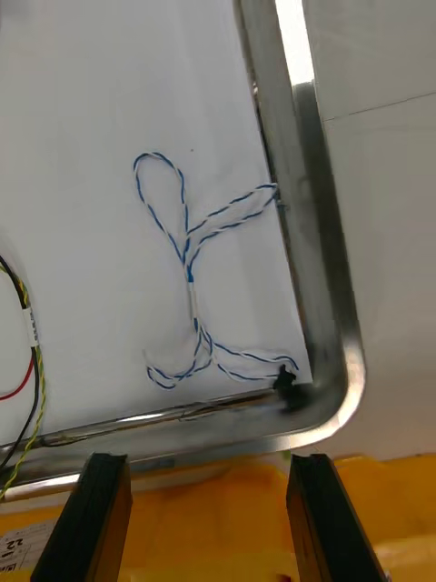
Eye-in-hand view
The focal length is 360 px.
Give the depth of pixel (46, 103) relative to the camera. 18.1 centimetres
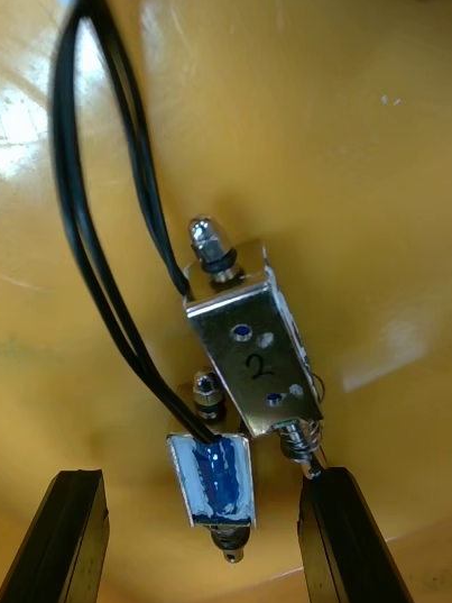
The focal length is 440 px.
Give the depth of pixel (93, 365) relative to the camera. 9.3 centimetres
